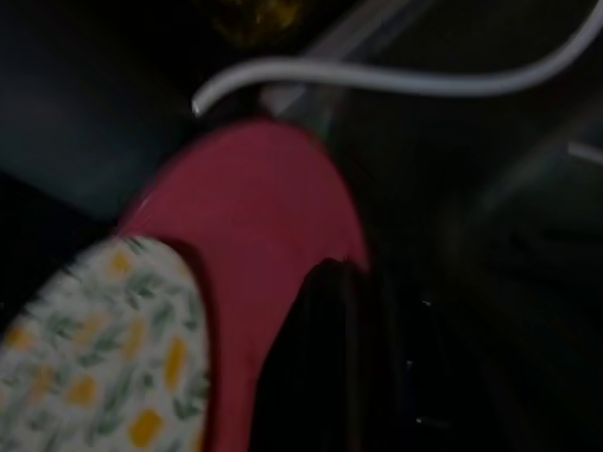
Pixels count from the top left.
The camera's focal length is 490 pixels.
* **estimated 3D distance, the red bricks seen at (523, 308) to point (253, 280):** No red bricks in view.
* **viewer distance to the red plate seen at (261, 231):** 17.0 centimetres.
* **range to point (573, 126):** 36.6 centimetres.
